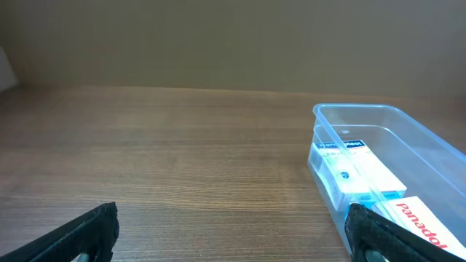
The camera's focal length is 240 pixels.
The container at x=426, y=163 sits 33 centimetres from the gripper's fingertips.
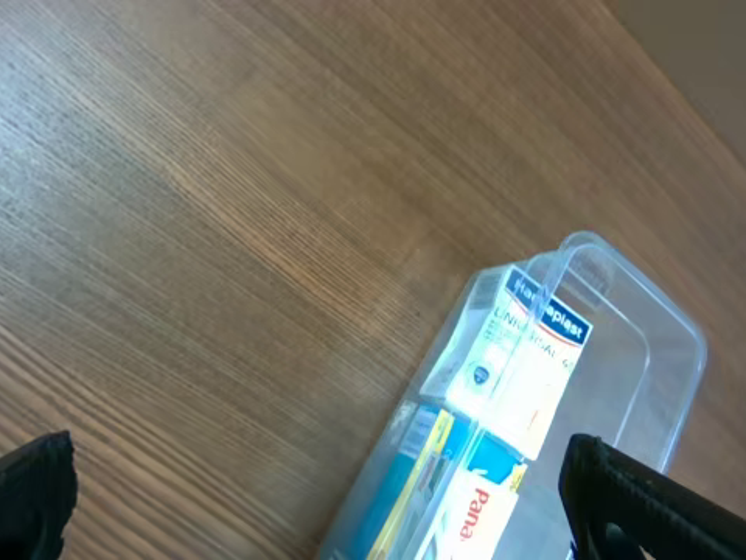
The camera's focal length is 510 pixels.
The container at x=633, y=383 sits 35 centimetres from the gripper's fingertips.
